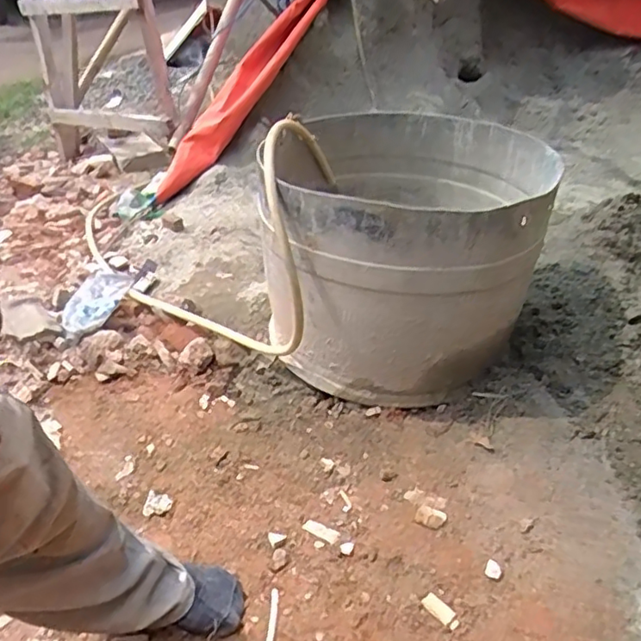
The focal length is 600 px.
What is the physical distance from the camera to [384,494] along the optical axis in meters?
1.070

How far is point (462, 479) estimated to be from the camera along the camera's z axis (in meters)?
1.058

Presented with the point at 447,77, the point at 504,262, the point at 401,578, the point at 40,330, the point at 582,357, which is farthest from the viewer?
the point at 447,77

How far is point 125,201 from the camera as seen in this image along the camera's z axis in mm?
1939

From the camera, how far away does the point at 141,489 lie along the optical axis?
3.676 feet

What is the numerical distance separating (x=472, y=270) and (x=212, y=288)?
0.764 metres

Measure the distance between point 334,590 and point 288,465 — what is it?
0.276 meters

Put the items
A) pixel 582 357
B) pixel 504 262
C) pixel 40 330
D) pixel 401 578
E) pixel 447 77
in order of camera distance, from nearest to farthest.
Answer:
pixel 401 578, pixel 504 262, pixel 582 357, pixel 40 330, pixel 447 77

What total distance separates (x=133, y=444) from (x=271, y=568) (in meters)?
0.385

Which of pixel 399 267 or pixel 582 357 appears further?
pixel 582 357

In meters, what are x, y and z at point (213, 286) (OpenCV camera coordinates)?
(-0.278, -0.088, 1.552)

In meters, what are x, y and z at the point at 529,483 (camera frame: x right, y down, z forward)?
(0.355, 0.277, 1.018)

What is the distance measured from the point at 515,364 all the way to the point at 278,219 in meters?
0.569

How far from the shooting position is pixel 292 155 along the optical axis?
132.8 centimetres

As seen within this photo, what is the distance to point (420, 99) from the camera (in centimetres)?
204.2

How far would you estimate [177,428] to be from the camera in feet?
4.010

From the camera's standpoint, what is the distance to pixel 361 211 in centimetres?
93.8

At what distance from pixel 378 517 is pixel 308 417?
0.265 meters

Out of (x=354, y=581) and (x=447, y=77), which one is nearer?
(x=354, y=581)

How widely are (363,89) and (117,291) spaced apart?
3.127 feet

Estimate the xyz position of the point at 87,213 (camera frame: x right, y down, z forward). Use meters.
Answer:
(-0.754, -0.347, 1.941)

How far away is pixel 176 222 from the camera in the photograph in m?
1.725
